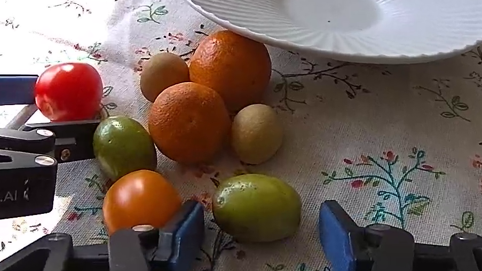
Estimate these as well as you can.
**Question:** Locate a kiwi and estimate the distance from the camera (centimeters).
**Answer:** (x=164, y=75), 19.4 centimeters

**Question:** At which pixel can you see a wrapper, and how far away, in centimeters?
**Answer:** no wrapper in this image

